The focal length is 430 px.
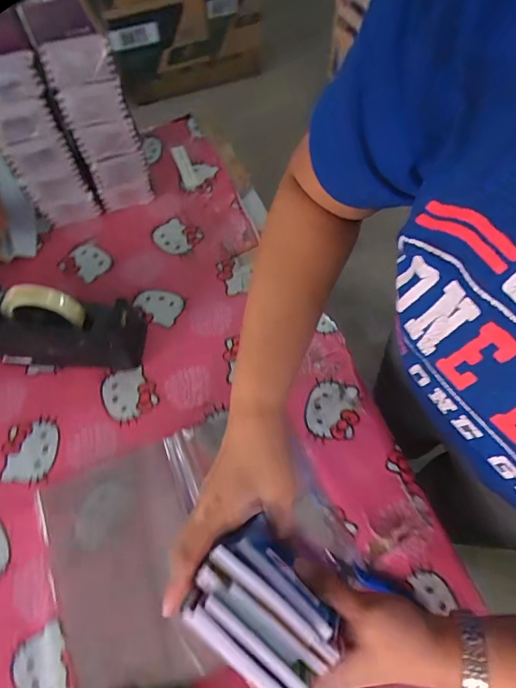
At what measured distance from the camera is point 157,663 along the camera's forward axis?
0.46m

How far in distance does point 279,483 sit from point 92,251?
539mm

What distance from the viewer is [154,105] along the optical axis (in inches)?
76.47

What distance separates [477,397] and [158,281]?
54.3 centimetres

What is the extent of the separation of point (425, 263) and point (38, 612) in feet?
1.77

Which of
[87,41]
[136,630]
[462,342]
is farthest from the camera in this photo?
[87,41]

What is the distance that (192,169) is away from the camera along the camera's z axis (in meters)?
0.80

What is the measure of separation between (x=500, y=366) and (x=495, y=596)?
109.6 centimetres

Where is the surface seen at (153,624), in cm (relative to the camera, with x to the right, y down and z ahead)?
(-11.6, 31.2, 48.1)

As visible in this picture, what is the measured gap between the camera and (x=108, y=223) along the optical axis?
743 millimetres

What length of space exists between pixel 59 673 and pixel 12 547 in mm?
146

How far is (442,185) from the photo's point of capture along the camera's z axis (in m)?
0.21

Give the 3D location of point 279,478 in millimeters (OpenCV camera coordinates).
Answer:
(17, 106, 342)

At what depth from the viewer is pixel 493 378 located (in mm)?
246

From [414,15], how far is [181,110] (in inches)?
87.80

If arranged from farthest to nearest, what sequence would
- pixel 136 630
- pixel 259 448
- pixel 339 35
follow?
pixel 339 35
pixel 136 630
pixel 259 448

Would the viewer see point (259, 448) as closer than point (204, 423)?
Yes

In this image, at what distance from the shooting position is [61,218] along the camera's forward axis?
73.6 centimetres

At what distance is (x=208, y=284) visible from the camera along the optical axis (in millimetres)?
687

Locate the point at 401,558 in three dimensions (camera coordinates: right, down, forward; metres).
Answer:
(0.166, 0.249, 0.506)

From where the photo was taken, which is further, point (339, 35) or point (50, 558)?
point (339, 35)

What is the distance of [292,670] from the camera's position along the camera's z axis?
276 mm

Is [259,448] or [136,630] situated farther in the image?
[136,630]
